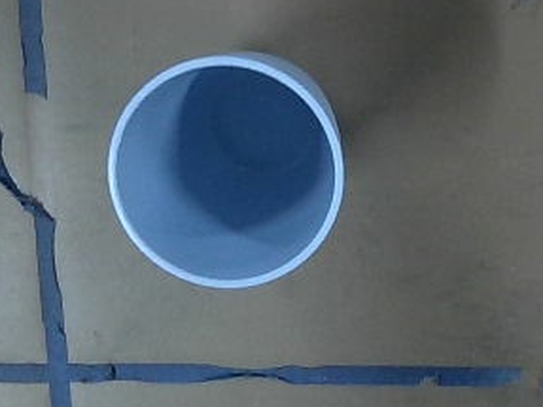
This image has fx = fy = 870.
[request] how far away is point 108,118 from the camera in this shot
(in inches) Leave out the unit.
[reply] 15.7
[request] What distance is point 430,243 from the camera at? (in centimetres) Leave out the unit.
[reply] 39.7
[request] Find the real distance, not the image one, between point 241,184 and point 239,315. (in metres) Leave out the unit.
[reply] 0.070
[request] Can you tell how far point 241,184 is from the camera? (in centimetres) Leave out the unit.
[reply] 38.2
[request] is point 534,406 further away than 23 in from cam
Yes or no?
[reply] No.
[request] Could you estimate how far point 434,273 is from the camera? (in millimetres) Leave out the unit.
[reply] 400
